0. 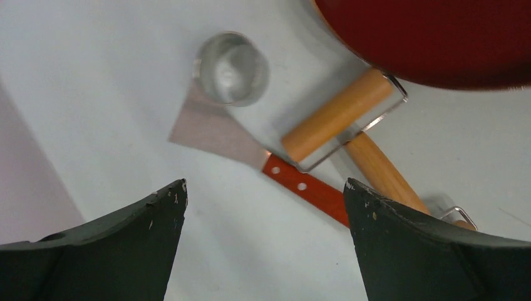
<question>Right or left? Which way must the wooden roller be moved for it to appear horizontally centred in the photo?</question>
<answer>left</answer>
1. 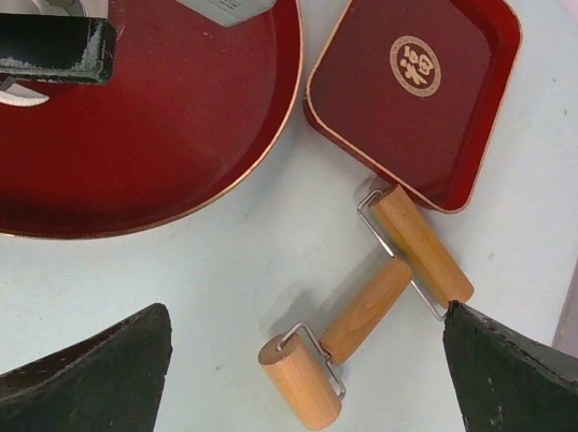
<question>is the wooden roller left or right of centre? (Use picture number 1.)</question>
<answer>right</answer>
